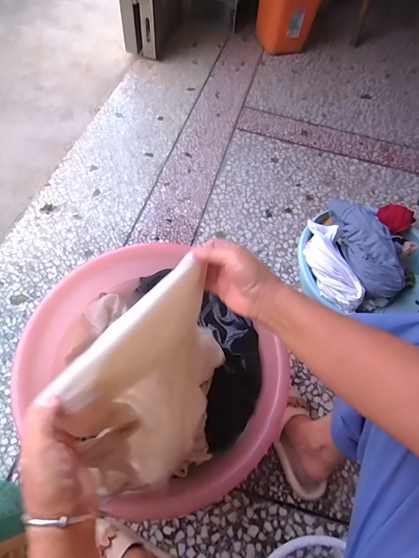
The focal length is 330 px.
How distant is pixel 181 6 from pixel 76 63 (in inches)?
21.20

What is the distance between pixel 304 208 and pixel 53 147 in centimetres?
85.6

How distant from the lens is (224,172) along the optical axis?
43.38 inches

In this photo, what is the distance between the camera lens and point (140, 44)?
1352 millimetres

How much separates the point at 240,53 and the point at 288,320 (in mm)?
1540

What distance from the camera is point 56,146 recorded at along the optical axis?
111.7cm

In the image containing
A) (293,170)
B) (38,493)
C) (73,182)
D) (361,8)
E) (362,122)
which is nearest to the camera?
(38,493)

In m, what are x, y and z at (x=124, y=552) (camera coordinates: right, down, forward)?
(-0.146, 0.469, 0.568)

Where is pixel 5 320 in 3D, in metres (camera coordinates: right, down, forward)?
(-0.486, 0.099, 0.789)

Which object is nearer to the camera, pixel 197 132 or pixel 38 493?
pixel 38 493

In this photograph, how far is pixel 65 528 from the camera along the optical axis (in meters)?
0.264

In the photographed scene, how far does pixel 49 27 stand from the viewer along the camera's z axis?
1523 mm

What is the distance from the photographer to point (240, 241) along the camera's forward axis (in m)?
0.967

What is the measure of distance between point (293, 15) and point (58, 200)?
1213 millimetres

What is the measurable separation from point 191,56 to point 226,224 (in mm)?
915

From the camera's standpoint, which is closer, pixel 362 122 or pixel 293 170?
pixel 293 170

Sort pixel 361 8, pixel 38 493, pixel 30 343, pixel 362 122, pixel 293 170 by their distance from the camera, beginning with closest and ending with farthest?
pixel 38 493 < pixel 30 343 < pixel 293 170 < pixel 362 122 < pixel 361 8

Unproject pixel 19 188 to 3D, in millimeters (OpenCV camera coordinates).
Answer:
(-577, -277, 1008)

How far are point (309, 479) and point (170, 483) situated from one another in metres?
0.278

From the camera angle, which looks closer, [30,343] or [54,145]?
[30,343]

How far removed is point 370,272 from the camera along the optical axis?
0.705 m

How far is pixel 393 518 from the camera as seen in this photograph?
385 mm

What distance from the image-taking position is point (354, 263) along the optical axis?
728 millimetres
